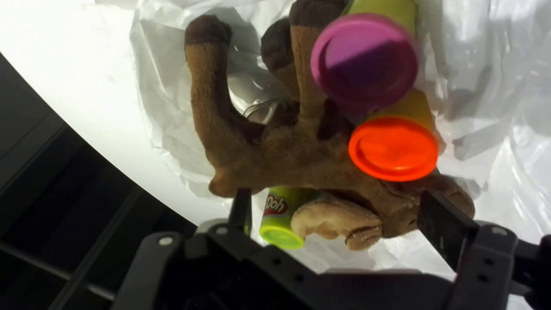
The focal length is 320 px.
The width across the orange-red-lidded tub located at (x=394, y=148) works out to 4.8 cm.
The yellow-green tub located at (x=282, y=222) and the white plastic bag located at (x=478, y=86) sit about 15.2 cm from each other.
The yellow-green tub located at (x=282, y=222) sits 23.9 cm from the camera.
The camera depth at the white plastic bag located at (x=478, y=86) is 16.2 cm.
Measured from the camera, the farther of the orange-red-lidded tub located at (x=394, y=148) and the magenta-lidded tub located at (x=366, y=60) is the orange-red-lidded tub.
